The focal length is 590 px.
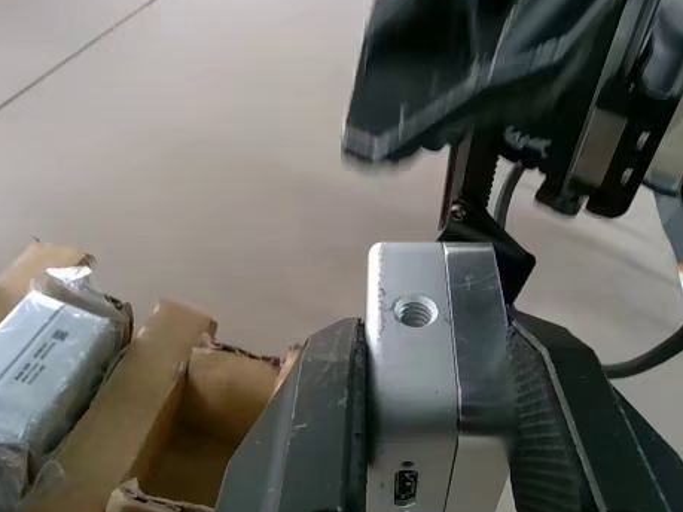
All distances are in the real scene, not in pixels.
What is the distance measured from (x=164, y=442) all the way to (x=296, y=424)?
4.95 inches

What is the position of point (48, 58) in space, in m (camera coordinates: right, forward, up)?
(-0.154, 0.321, 0.104)

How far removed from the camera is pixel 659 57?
0.392ft

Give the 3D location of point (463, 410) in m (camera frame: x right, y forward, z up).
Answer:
(0.017, 0.079, -0.021)

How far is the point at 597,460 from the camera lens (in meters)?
0.060

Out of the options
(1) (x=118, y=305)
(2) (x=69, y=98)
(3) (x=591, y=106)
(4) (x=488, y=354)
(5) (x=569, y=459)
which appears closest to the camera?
(5) (x=569, y=459)

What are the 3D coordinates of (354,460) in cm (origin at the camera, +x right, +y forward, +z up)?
(0.1, 6.3, -2.2)

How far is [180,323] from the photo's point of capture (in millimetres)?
183

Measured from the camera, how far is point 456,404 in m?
0.079

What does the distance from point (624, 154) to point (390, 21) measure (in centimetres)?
7.5

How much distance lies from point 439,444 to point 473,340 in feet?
0.054

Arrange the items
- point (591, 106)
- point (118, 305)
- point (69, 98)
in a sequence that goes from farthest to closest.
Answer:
point (69, 98) > point (118, 305) > point (591, 106)

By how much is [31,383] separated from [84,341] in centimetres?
1.7

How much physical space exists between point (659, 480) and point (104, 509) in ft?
0.406

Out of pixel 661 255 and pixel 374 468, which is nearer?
pixel 374 468

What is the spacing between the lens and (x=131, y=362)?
0.168 m

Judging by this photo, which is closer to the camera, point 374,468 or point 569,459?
point 569,459

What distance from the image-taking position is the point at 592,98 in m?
0.123

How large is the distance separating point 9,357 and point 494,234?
125 mm

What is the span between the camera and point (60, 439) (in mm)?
145

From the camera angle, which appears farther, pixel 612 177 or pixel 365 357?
pixel 612 177

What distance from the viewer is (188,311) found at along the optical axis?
0.616 feet

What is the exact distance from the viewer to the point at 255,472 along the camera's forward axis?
0.211ft
